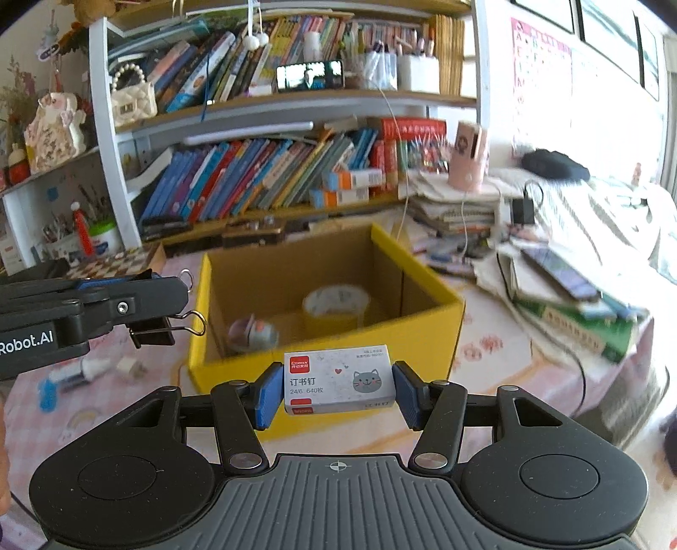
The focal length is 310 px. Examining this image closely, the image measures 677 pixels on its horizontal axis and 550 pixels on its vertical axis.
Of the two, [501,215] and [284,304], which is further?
[501,215]

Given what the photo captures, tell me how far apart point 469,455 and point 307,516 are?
0.307 m

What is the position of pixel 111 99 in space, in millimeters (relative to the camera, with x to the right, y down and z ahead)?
(-494, -417, 448)

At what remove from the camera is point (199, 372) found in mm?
214

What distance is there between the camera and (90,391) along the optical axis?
322 mm

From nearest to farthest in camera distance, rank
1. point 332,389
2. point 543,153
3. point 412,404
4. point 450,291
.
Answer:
point 412,404, point 332,389, point 450,291, point 543,153

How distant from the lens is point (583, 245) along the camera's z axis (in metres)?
1.050

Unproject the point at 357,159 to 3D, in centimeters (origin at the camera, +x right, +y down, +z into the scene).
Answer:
(4.5, -35.2, 78.2)

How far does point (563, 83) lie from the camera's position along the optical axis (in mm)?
1011

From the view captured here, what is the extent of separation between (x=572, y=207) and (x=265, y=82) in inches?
48.99

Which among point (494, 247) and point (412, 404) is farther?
point (494, 247)

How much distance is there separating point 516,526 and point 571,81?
6.193 feet

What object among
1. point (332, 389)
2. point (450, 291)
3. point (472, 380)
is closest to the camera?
point (332, 389)

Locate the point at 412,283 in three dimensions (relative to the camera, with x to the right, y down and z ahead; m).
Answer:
(0.082, -0.011, 0.351)

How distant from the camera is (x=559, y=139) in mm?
1175

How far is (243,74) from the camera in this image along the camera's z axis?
0.587m

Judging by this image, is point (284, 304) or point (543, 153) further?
point (543, 153)

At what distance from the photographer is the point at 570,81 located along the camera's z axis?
1.010 meters

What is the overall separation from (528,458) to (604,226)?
1.663 metres

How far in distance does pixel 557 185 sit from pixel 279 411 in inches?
52.37

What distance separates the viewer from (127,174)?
0.639 meters

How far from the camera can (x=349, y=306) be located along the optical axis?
17.72 inches

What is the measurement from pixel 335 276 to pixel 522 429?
401 millimetres
